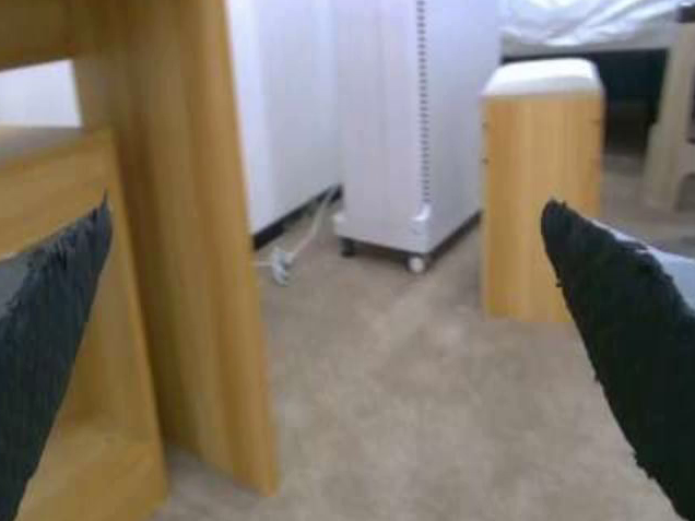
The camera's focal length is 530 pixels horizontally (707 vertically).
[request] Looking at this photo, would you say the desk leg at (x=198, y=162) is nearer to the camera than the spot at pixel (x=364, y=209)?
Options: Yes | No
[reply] Yes
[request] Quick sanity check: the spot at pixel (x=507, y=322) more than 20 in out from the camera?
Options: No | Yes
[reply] Yes
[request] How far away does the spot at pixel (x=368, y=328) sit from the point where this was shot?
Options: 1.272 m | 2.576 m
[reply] 1.272 m
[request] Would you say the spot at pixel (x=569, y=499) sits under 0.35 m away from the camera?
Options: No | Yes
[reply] No
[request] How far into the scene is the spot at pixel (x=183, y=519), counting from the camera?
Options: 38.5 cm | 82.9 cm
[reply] 82.9 cm
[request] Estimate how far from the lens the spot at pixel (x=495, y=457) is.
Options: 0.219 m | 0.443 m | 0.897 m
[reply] 0.897 m
